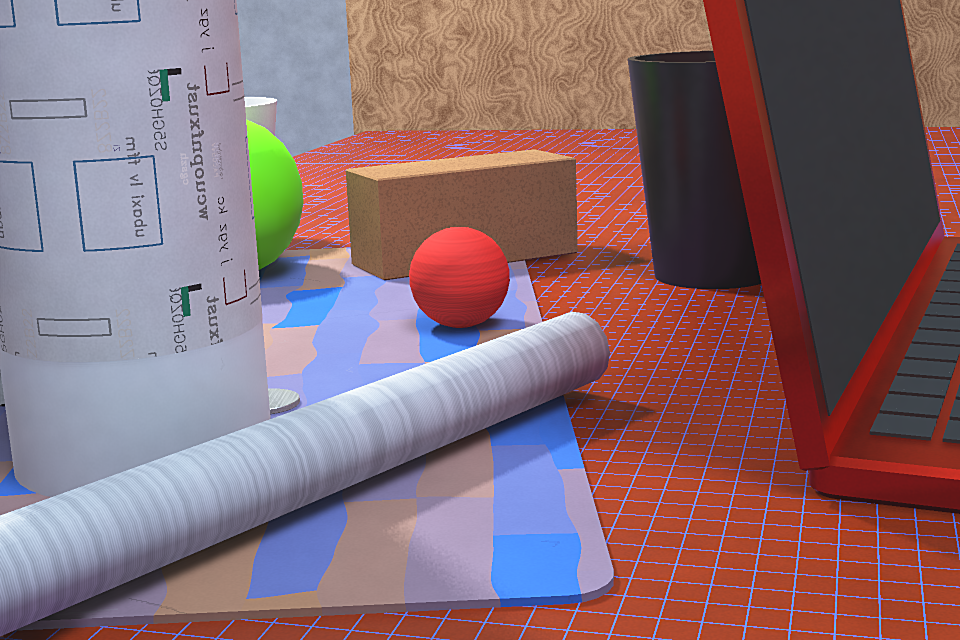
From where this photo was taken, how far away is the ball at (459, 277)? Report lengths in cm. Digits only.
51.1

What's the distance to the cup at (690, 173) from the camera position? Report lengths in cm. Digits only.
57.3

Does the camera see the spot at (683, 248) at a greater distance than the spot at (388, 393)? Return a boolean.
True

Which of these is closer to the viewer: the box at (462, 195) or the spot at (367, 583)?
spot at (367, 583)

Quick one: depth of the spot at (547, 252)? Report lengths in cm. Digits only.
65.5

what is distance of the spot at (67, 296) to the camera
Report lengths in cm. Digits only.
35.5

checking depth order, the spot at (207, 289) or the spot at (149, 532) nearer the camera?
spot at (149, 532)

